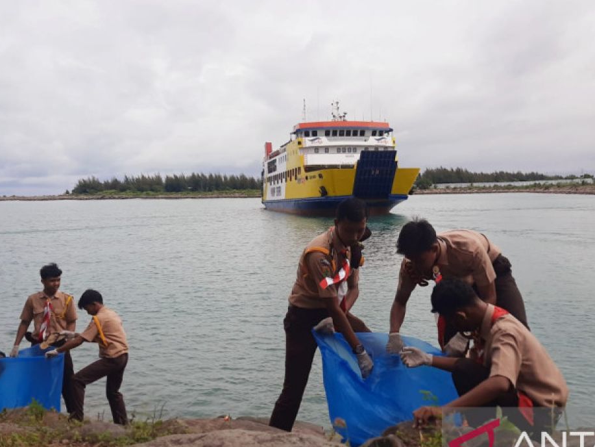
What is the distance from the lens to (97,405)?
6.21 m

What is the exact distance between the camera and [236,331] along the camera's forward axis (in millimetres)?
9453

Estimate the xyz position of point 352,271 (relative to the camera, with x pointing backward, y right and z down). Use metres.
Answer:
(-4.28, 0.41, 0.35)

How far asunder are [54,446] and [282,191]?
40.3 meters

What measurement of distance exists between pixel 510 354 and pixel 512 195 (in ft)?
260

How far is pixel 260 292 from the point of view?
42.8ft

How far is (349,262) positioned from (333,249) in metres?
0.24

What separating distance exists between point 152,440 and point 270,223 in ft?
106

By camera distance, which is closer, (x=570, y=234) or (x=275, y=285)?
(x=275, y=285)

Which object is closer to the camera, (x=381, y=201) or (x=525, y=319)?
(x=525, y=319)

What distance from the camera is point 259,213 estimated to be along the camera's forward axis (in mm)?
50817

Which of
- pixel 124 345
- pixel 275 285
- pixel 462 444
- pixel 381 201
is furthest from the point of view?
pixel 381 201

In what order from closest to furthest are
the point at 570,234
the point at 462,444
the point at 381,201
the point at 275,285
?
the point at 462,444 < the point at 275,285 < the point at 570,234 < the point at 381,201

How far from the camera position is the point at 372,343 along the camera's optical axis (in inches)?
160

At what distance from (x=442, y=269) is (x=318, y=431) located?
86.1 inches

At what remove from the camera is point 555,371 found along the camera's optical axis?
3036mm

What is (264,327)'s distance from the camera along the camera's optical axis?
9.72 meters

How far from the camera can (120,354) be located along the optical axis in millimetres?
4806

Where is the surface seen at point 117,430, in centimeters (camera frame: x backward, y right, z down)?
(-400, -124, 143)

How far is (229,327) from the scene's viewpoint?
9.73 metres

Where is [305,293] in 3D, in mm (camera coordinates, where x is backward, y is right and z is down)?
(-4109, 56, 495)

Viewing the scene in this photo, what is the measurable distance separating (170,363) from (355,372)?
4559 mm
